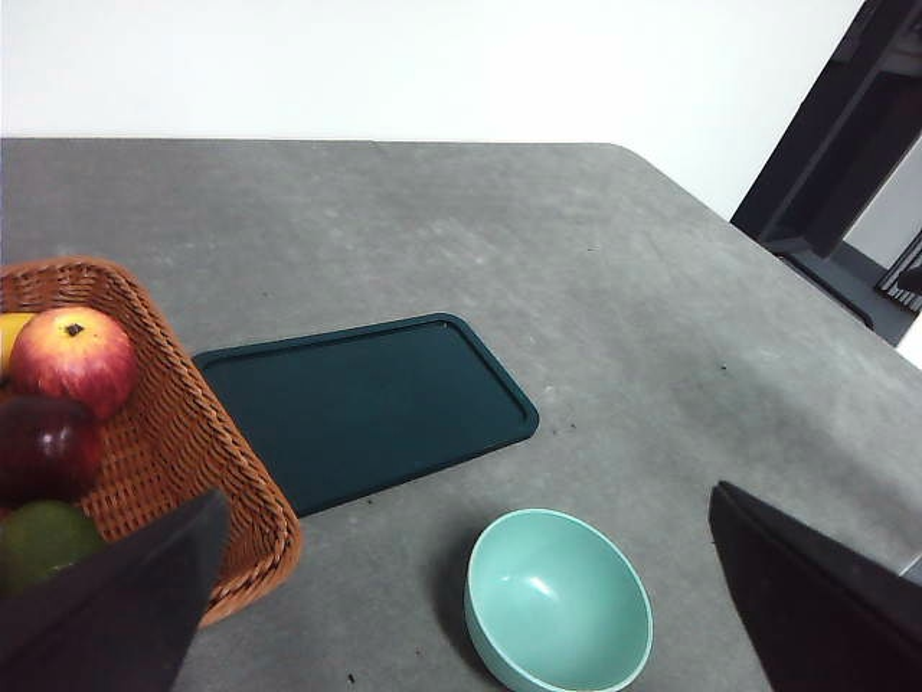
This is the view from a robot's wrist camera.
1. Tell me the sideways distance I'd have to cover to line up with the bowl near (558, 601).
Right 0.058 meters.
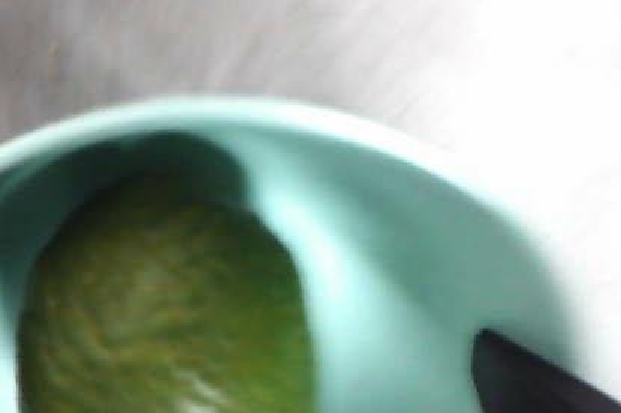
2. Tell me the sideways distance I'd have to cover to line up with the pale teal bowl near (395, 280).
Right 0.035 meters.
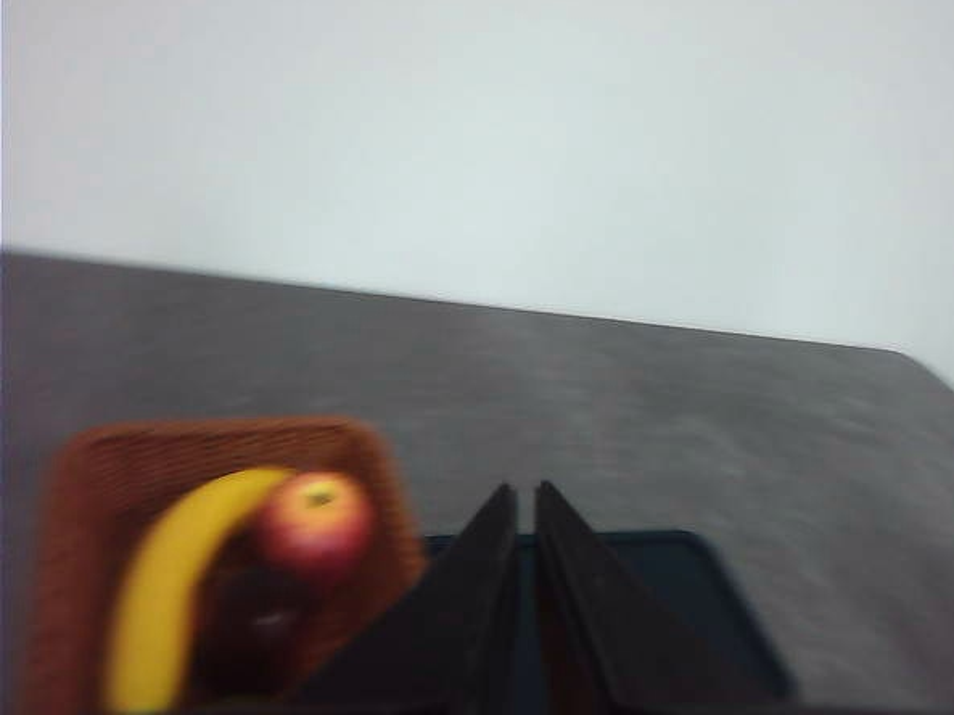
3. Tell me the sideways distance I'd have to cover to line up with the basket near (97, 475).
Left 0.257 meters.
